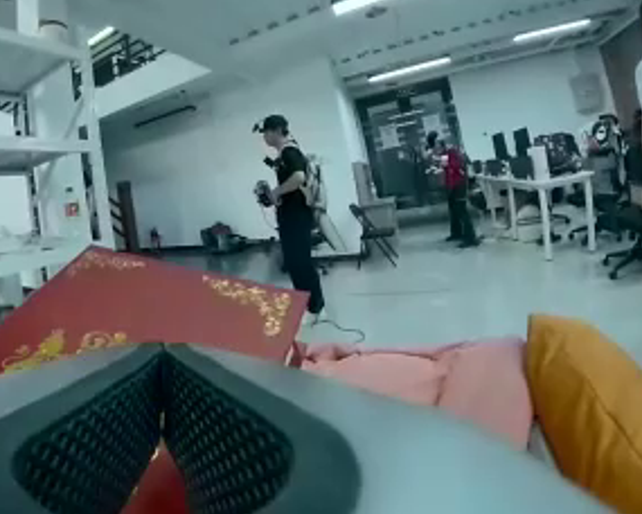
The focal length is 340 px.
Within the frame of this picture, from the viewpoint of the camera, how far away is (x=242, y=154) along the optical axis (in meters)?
4.63

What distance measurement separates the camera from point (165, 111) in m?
4.50

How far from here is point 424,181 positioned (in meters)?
5.86

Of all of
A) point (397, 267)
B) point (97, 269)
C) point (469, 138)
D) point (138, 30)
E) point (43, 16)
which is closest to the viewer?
point (97, 269)

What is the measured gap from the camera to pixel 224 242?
4904 millimetres

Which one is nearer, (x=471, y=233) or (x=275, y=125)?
(x=275, y=125)

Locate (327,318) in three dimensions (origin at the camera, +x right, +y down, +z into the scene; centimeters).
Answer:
(6.3, 50.9, 302.2)

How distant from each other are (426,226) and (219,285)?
601.6 cm

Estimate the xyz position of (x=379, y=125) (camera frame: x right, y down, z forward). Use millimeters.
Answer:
(1059, -2097, 5679)

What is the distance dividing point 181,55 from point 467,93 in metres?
4.71

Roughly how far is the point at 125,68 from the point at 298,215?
3432 millimetres

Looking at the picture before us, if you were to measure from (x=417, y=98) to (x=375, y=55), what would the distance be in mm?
1132

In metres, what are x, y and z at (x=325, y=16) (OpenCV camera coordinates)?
(0.233, -2.419, 3.132)

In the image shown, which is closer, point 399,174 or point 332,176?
point 332,176

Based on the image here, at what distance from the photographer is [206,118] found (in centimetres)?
451.2

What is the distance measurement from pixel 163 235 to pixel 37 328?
5332 mm

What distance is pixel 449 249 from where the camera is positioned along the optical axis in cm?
452.5

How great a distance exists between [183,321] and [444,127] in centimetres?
629.3

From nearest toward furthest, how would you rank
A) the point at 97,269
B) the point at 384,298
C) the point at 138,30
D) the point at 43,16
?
the point at 97,269
the point at 43,16
the point at 138,30
the point at 384,298

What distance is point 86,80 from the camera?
1029 mm

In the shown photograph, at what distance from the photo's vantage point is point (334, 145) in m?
4.54

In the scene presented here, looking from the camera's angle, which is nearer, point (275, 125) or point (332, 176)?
point (275, 125)

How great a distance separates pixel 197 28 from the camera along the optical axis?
2694 mm
